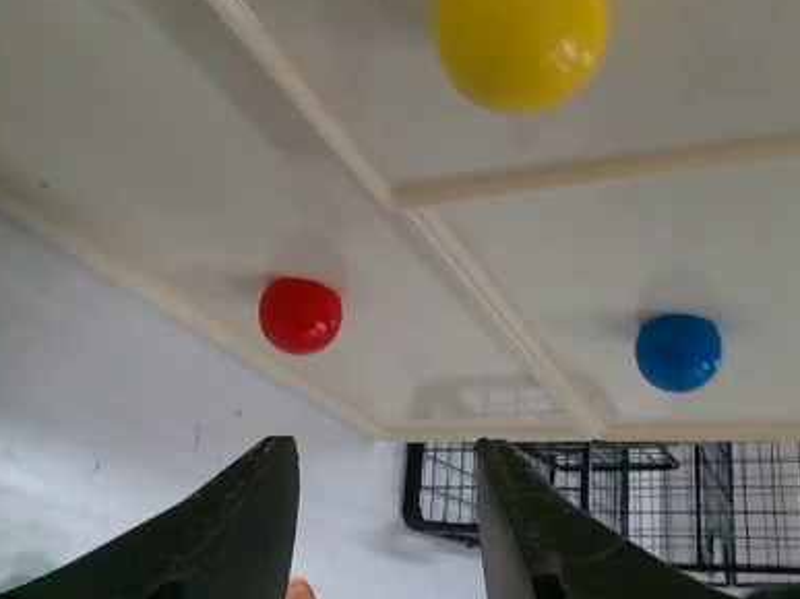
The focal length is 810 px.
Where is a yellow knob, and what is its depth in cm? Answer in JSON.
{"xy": [524, 1], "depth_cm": 8.1}
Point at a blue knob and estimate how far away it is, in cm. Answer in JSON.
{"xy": [681, 348], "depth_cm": 17.6}
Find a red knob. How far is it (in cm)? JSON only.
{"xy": [298, 310], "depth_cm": 17.9}
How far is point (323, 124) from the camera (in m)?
0.112
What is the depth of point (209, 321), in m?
0.210
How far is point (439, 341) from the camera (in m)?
0.204
